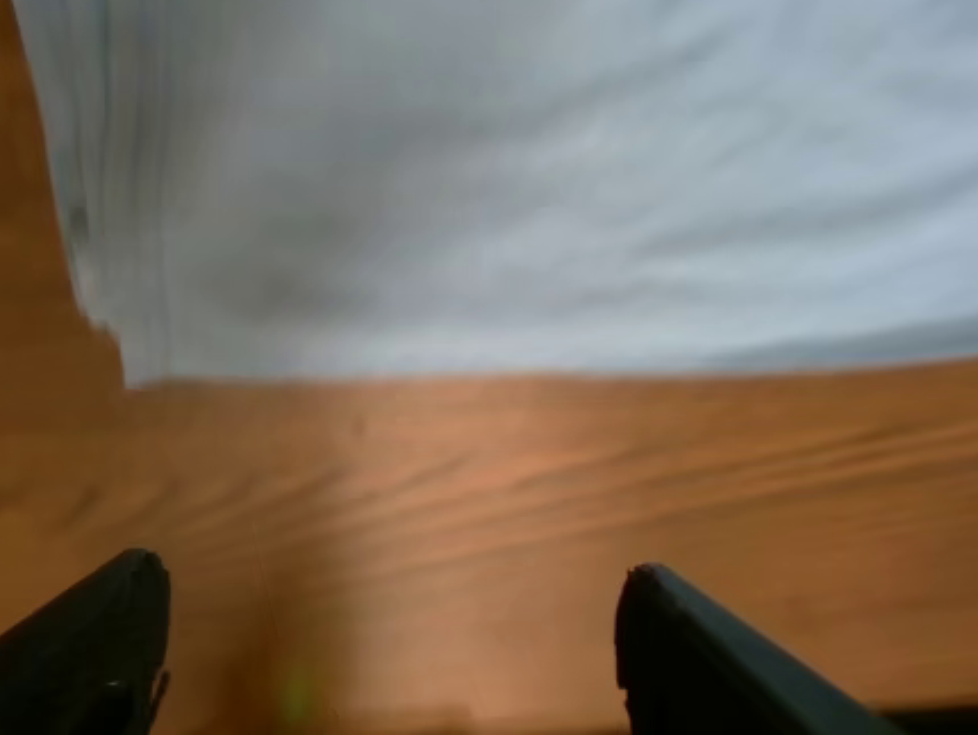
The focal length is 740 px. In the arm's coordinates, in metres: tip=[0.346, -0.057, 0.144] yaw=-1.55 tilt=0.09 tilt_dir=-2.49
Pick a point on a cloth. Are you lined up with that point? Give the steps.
Cloth: at (458, 144)
Where the gripper would land: (369, 186)
Gap right in the image ~ 0.026 m
Gap up in the image ~ 0.012 m
Image right, in the arm's axes = (cos(yaw), sin(yaw)) = (cos(-1.55), sin(-1.55)) = (0.021, -1.000)
Image up, in the arm's axes = (-sin(yaw), cos(yaw)) = (1.000, 0.021)
Move = gap right * image right + gap up * image up = 0.026 * (0.021, -1.000) + 0.012 * (1.000, 0.021) = (0.013, -0.026) m
Target = tip + move = (0.346, -0.057) + (0.013, -0.026) = (0.359, -0.083) m
Distance to move = sqrt(0.013**2 + (-0.026)**2) = 0.029 m
Lined up (within 0.02 m)? 0.029 >= 0.02, so no
